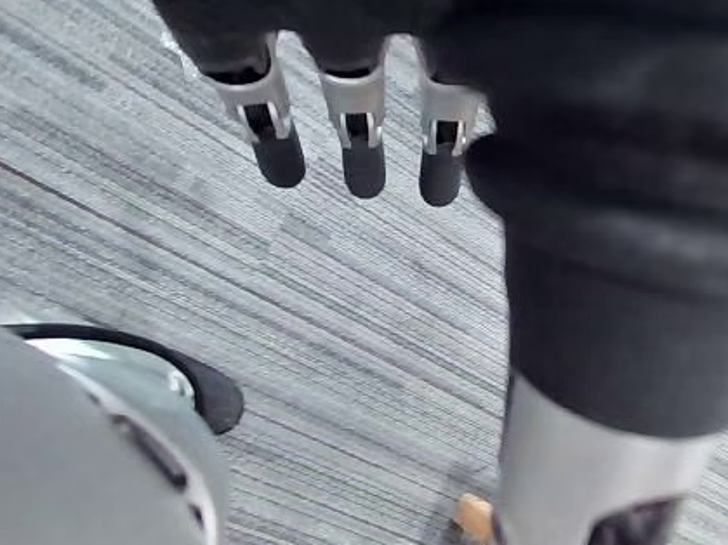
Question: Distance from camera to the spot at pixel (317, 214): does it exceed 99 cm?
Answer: no

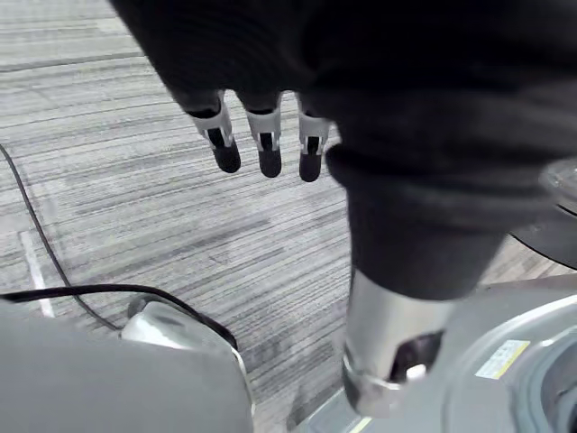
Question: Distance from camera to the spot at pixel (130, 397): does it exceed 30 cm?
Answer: no

